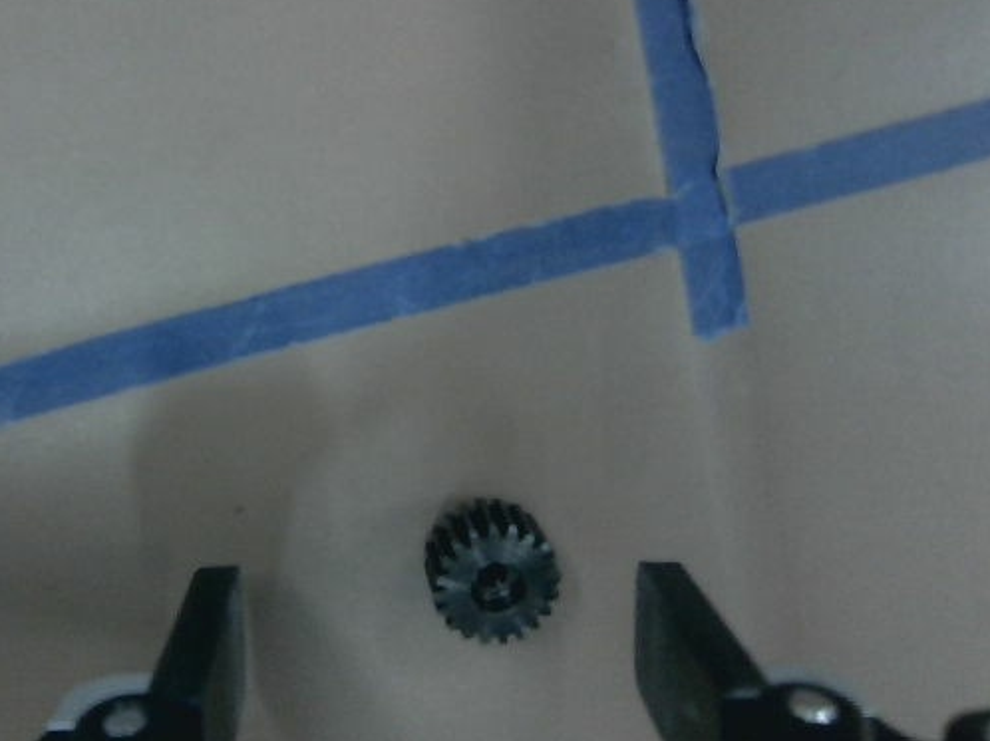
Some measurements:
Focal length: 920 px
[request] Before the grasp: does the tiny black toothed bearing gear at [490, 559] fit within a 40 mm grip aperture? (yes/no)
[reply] Yes.
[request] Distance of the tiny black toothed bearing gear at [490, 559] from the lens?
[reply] Roughly 15.5 cm.
